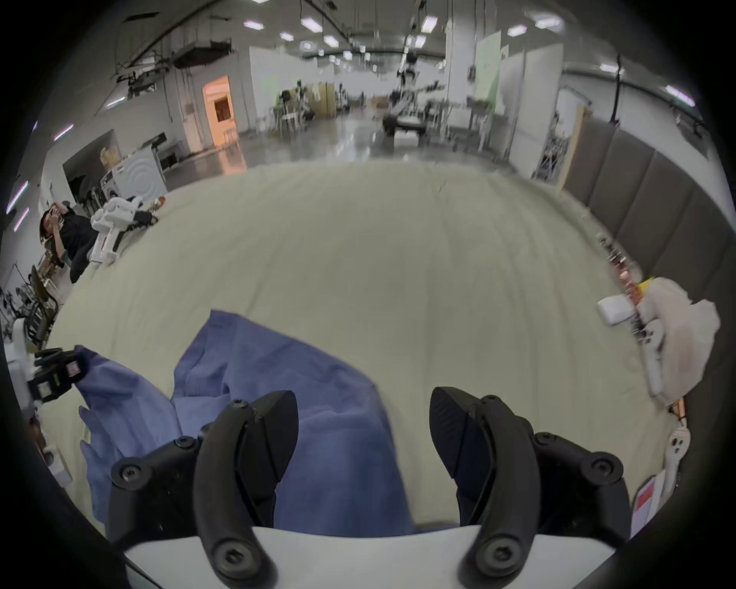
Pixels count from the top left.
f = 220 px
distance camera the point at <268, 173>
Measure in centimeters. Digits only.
57
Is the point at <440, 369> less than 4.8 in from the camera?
no
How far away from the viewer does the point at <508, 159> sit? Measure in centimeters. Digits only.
223
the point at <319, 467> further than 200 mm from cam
no
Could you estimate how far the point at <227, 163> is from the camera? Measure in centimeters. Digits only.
288
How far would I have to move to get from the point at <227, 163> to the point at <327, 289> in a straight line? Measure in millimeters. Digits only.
4293
